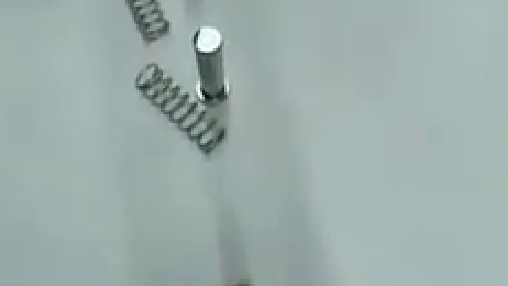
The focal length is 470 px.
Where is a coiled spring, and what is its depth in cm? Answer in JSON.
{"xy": [157, 84], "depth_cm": 24.1}
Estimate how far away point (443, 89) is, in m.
0.240
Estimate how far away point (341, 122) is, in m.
0.234
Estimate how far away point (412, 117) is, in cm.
23.5
